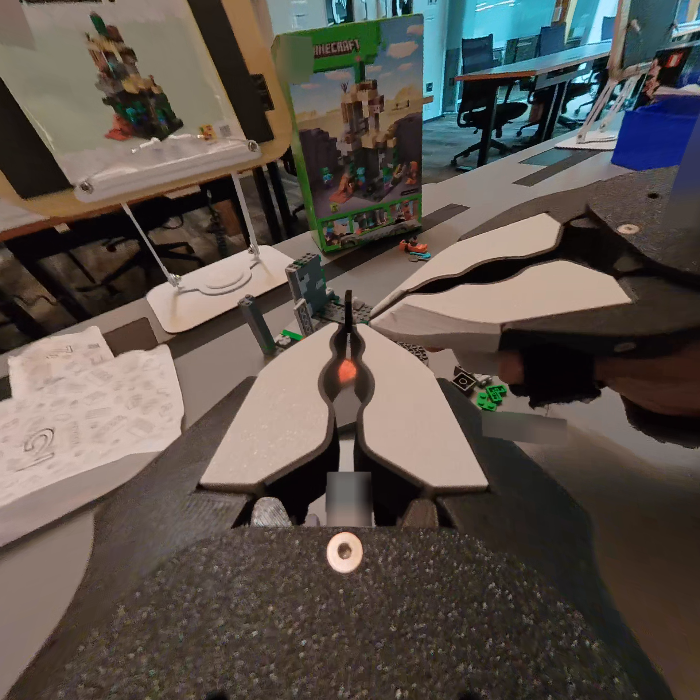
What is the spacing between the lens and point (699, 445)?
15.3 cm

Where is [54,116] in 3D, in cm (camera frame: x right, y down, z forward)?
(-29.9, -23.7, 29.8)

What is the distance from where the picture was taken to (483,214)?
56.2 cm

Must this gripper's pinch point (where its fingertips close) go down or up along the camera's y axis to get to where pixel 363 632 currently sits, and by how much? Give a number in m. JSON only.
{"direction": "down", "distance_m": 0.049}

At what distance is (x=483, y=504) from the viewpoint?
0.061m

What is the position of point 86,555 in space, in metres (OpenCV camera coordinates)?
(-0.190, 0.148, 0.211)

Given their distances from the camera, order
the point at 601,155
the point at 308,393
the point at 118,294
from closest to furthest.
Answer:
the point at 308,393, the point at 601,155, the point at 118,294

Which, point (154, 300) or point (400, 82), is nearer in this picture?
point (400, 82)

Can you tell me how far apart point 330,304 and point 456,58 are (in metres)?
6.859

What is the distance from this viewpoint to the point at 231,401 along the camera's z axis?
8.4 centimetres

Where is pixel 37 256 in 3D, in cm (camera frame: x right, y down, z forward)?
(-127.1, -38.2, 119.6)

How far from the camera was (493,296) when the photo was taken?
0.383ft

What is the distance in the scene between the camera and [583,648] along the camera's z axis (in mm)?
40

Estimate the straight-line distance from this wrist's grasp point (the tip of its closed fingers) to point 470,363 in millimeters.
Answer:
61

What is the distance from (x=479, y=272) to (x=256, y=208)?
3473 millimetres

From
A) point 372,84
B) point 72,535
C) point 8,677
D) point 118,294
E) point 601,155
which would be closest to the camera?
point 8,677

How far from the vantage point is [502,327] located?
108 millimetres

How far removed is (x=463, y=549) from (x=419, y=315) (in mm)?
90

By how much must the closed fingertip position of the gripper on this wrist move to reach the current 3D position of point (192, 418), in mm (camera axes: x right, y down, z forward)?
(-154, 77, 146)

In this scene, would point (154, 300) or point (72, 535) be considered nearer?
point (72, 535)

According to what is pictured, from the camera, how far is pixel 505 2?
4418 mm

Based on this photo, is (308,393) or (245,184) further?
(245,184)

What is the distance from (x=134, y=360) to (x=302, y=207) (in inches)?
100.73

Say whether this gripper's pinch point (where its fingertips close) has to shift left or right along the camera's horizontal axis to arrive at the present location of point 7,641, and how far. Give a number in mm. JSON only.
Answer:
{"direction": "left", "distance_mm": 211}

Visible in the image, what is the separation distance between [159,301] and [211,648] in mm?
514

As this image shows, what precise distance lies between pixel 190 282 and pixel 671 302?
546 mm

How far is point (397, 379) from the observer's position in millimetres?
94
